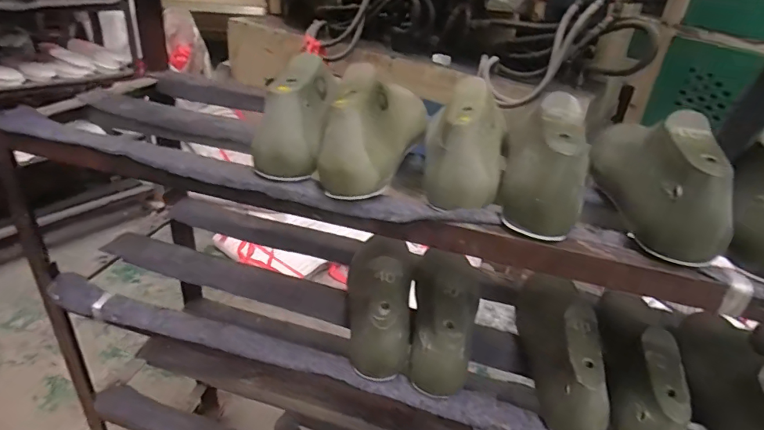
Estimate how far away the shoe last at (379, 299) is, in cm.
57.0
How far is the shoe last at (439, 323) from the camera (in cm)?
56.8
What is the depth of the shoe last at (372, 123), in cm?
43.5
